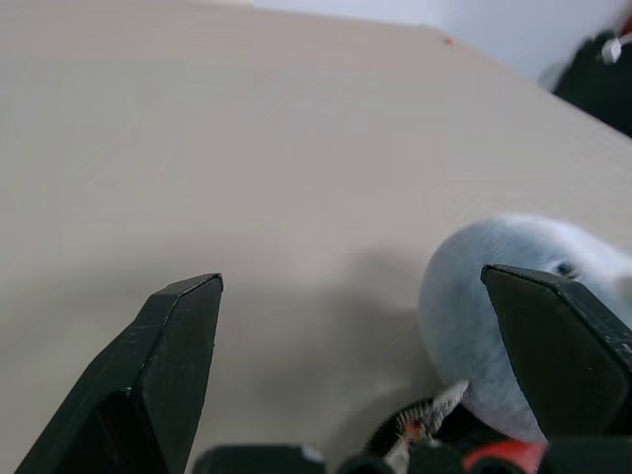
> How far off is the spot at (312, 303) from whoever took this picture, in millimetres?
172
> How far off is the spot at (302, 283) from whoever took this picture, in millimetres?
179
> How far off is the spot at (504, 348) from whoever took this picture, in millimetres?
106
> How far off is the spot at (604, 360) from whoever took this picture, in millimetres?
63
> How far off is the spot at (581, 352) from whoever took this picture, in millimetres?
68
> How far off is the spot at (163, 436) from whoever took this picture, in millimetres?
65
